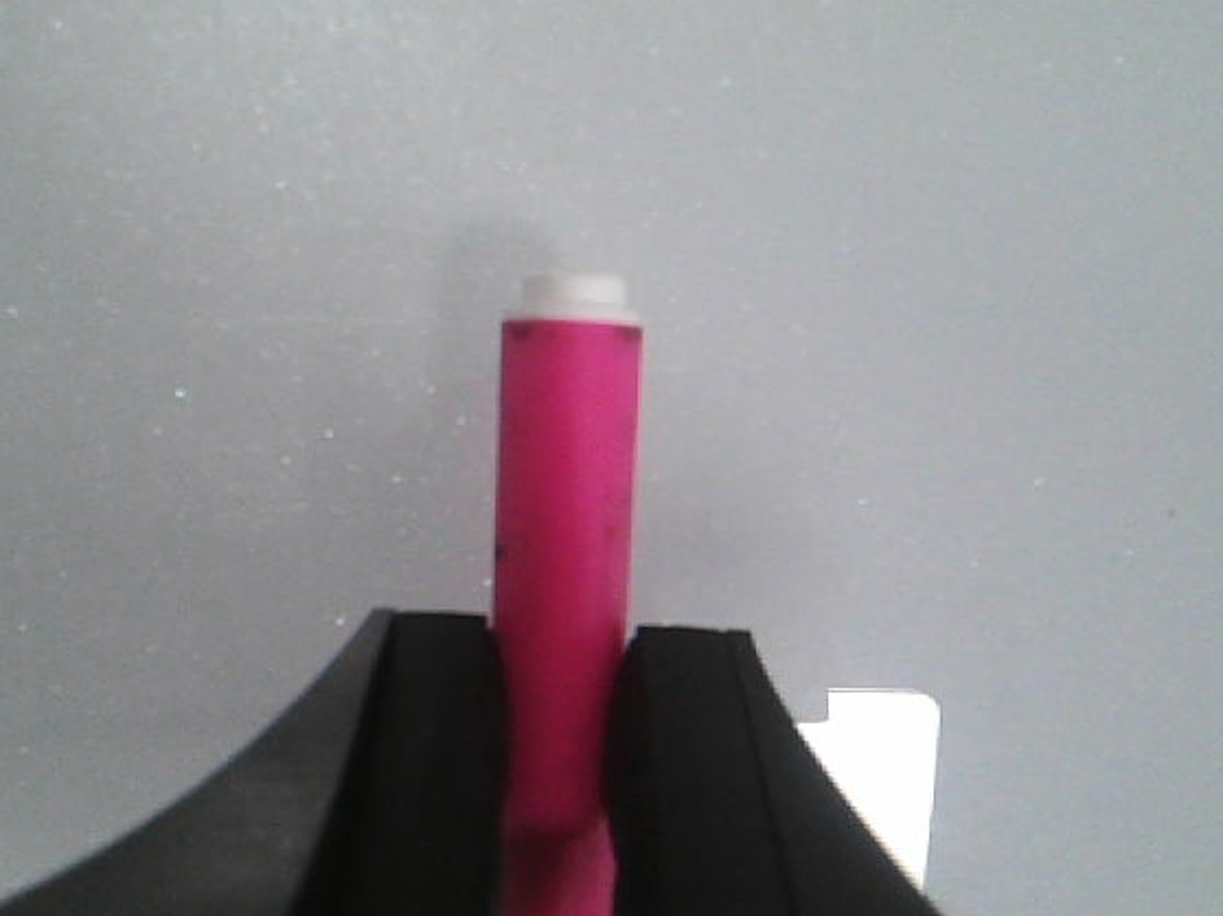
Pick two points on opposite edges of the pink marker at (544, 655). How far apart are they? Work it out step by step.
Real span: about 1.2 cm
Opposite edges: (503, 654), (619, 659)
Span in the image = sqrt((619 - 503)^2 + (659 - 654)^2) = 116 px
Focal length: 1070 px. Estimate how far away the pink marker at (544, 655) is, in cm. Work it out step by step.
Depth = focal length * real span / span in the image = 1070 * 1.2 / 116 = 11.1 cm
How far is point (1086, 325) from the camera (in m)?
0.14
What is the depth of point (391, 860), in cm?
8.0
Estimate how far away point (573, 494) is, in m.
0.10
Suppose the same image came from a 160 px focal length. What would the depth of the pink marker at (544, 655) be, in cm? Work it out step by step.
Depth = focal length * real span / span in the image = 160 * 1.2 / 116 = 1.7 cm
